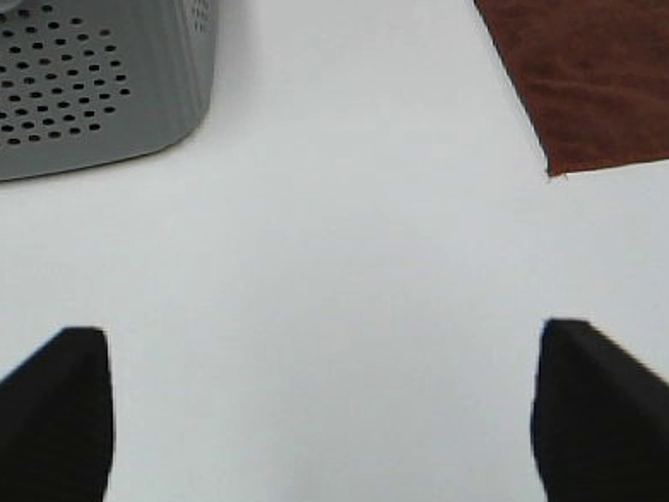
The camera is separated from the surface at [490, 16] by 52.2 centimeters.
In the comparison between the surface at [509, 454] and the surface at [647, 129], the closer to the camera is the surface at [509, 454].
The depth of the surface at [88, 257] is 43.7 centimeters.
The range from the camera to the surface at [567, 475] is 11.3 centimeters.
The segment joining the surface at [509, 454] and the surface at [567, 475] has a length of 27.0 centimeters.
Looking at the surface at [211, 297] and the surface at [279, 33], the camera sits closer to the surface at [211, 297].
